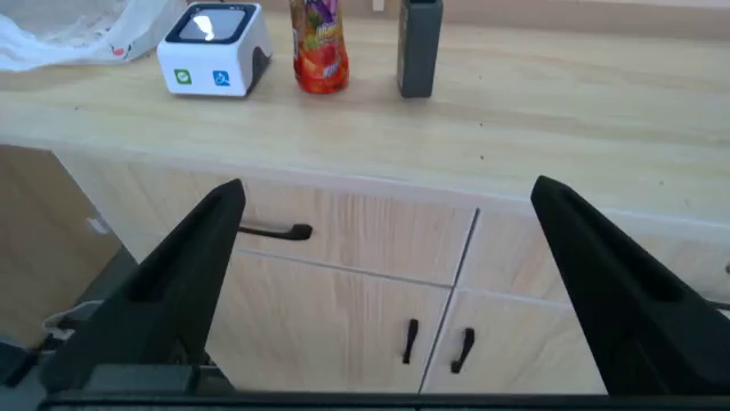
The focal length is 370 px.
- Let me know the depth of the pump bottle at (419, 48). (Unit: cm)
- 37.9 cm.
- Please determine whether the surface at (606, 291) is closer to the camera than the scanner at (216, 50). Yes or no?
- Yes.
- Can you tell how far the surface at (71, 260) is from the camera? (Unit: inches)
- 51.4 in.
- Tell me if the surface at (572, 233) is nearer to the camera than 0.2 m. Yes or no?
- Yes.
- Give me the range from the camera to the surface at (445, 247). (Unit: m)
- 0.384 m.
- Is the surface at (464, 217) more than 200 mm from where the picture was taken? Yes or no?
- Yes.
